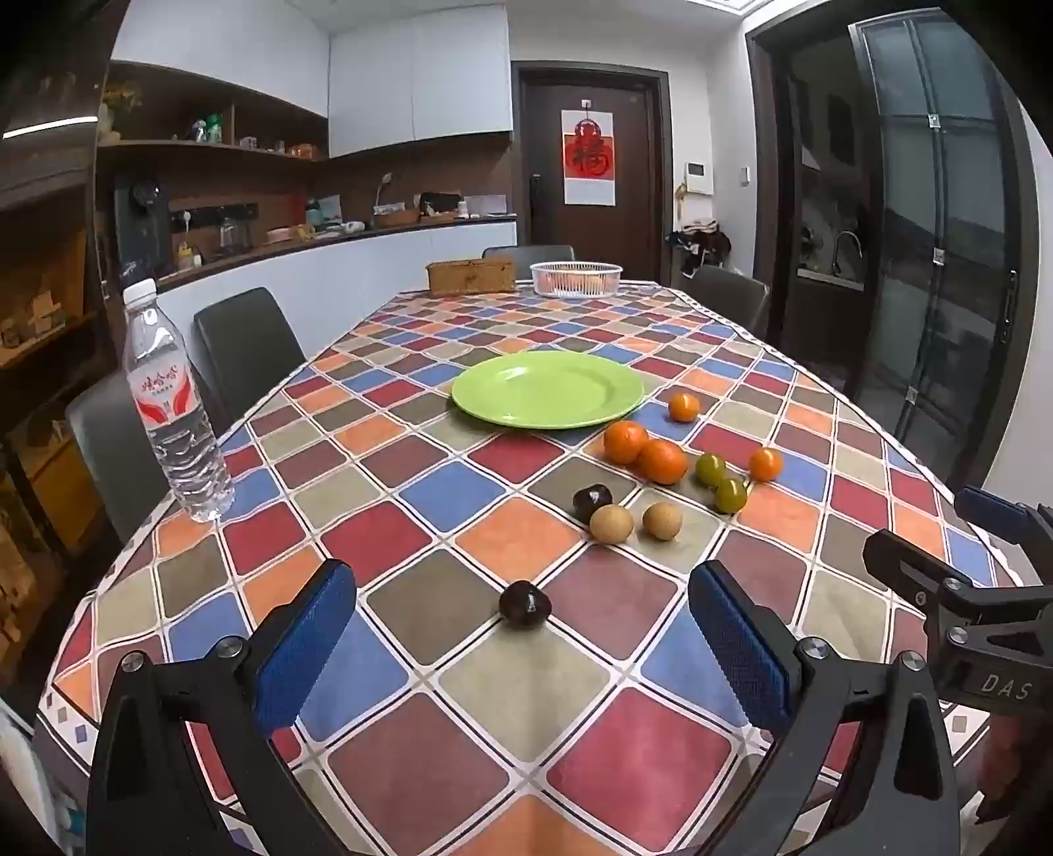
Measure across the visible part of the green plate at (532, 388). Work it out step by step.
True size ≈ 21.8 cm
Edge pixels: (451, 389), (643, 389)
Apparent size = 643 - 451 = 192 px
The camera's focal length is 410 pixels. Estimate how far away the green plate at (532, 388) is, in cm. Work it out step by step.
Distance = focal length × true size / apparent size = 410 × 21.8 / 192 = 46.6 cm
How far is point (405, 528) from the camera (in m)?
0.29
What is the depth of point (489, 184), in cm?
200.2
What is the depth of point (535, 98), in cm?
185.1
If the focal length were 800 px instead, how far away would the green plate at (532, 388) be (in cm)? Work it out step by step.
Distance = focal length × true size / apparent size = 800 × 21.8 / 192 = 90.8 cm
